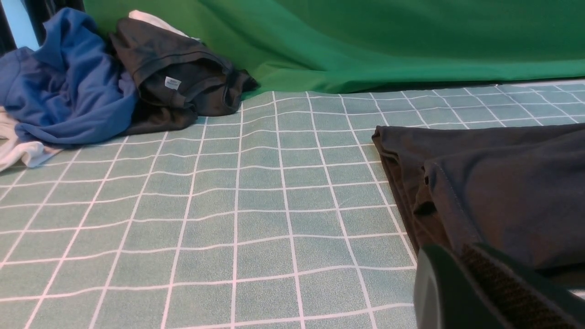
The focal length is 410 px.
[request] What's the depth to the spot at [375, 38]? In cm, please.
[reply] 62.2 centimeters.
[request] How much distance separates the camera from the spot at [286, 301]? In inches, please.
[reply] 11.8 inches.
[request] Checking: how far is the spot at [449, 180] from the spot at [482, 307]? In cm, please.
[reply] 28.5 centimeters.
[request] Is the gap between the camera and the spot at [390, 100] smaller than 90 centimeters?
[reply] Yes.
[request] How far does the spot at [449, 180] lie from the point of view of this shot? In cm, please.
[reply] 35.7 centimeters.
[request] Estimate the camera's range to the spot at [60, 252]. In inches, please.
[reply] 13.8 inches.
